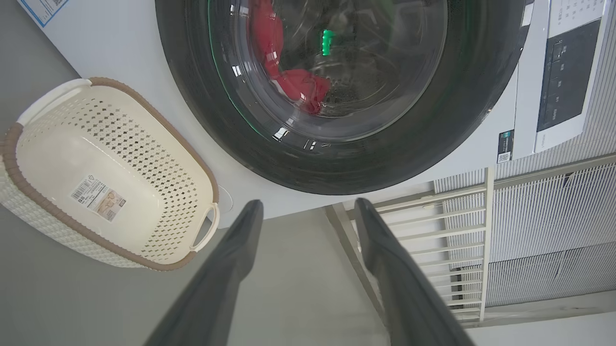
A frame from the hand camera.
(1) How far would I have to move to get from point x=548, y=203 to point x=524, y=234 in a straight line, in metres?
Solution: roughly 0.291 m
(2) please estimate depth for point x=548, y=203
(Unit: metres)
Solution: roughly 1.369 m
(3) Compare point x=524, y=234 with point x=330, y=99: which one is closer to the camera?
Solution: point x=330, y=99
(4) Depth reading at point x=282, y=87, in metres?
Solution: roughly 0.454 m
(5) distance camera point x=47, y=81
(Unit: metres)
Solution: roughly 0.368 m
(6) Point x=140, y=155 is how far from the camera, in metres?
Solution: roughly 0.455 m
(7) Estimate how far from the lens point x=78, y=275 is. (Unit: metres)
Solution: roughly 0.346 m
